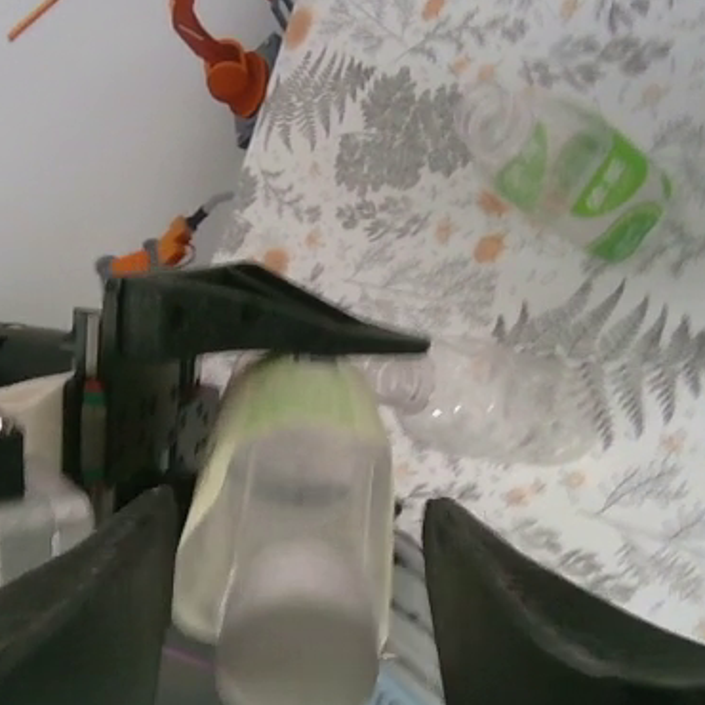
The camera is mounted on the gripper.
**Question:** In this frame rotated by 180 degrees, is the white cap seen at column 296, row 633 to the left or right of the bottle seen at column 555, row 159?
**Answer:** Right

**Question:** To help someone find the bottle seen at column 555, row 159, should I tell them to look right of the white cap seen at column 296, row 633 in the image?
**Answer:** Yes

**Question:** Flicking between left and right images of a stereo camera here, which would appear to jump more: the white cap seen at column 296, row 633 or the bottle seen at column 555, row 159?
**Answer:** The white cap

